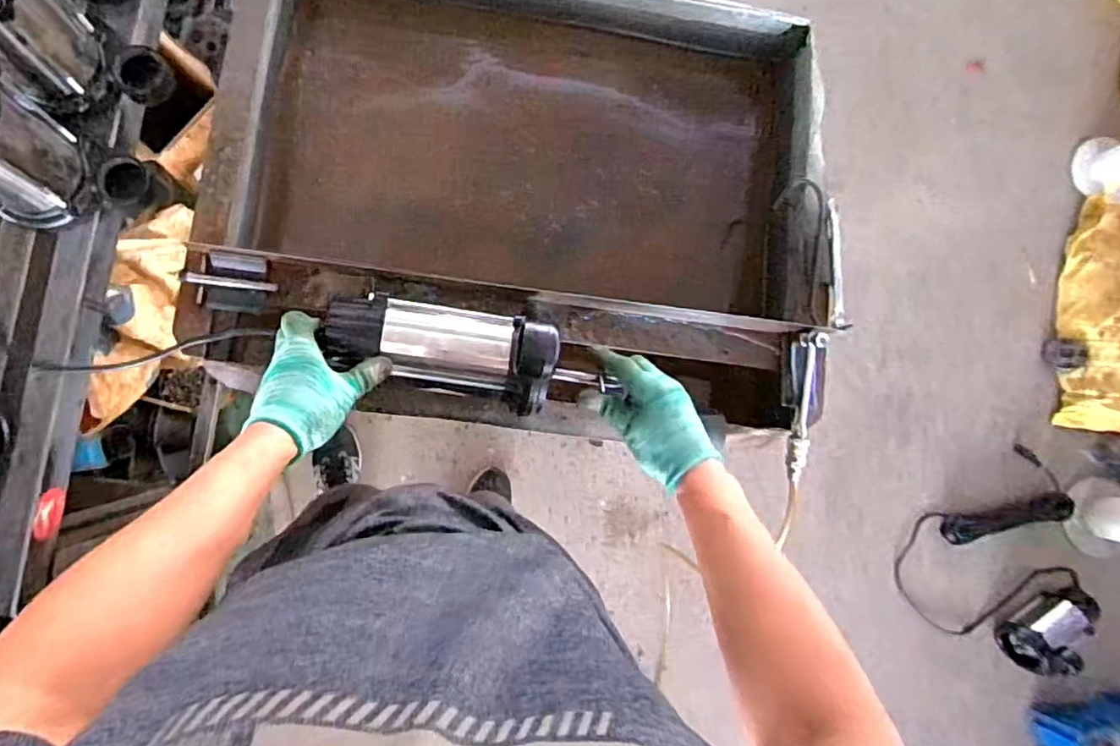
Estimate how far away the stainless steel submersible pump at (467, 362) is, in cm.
61.4
